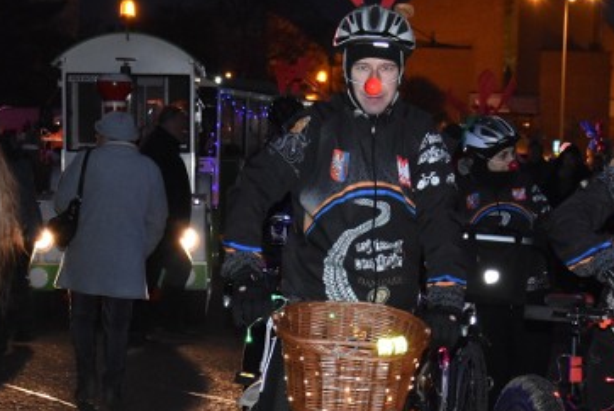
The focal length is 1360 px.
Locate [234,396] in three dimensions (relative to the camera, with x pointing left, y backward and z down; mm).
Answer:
(534, -10054, 1411)

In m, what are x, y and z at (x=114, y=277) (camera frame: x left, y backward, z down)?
(1.31, -9.36, 0.49)

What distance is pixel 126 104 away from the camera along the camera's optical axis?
11.2 meters

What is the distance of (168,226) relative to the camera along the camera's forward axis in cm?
1171

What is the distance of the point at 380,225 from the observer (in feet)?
16.4

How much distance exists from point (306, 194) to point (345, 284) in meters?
0.36

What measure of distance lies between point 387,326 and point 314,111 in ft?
3.83

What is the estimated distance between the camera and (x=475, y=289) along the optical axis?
804cm

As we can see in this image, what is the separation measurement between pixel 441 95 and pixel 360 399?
74280 mm

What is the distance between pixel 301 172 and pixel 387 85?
1.46 ft

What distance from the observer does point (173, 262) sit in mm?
11779

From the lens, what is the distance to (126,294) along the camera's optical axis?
9.38 metres

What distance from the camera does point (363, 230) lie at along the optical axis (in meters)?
4.98

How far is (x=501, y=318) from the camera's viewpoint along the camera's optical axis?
8.14 meters

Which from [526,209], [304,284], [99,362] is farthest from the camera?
[99,362]

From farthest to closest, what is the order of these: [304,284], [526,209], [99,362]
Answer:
[99,362] → [526,209] → [304,284]

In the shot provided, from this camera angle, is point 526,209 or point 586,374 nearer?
point 586,374

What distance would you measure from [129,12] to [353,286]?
55.1 feet

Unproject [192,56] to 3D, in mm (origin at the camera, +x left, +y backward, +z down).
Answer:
(1609, -19602, -2085)

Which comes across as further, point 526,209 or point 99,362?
point 99,362

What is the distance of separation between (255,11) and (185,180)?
55.7 metres

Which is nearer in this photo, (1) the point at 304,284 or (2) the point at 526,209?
(1) the point at 304,284

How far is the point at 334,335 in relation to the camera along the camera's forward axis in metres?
4.22
